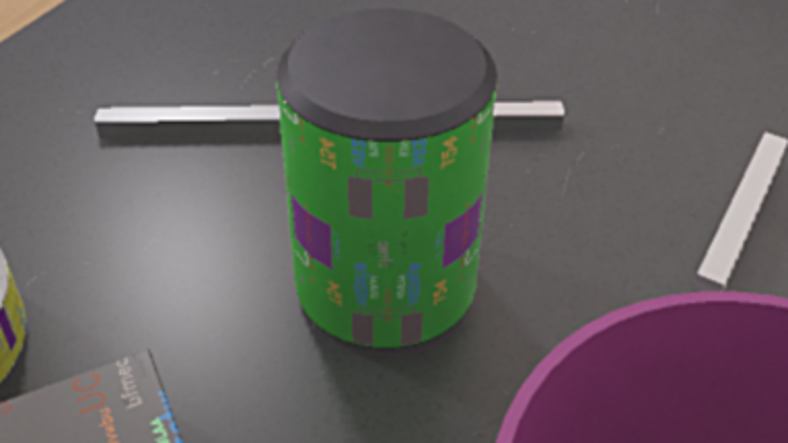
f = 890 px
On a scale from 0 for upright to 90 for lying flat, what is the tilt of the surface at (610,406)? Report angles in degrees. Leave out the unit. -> 7
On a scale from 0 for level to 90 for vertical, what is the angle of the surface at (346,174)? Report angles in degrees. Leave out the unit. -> 90
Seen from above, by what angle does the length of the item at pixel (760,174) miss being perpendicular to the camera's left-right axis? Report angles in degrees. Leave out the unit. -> 31
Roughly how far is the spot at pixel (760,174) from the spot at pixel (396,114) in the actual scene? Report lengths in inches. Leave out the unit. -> 8.1
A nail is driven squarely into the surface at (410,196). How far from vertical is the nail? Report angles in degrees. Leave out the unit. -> 90
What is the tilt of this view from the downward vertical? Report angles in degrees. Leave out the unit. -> 45
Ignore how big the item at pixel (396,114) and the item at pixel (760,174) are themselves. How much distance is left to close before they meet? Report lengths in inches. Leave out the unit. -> 3.4
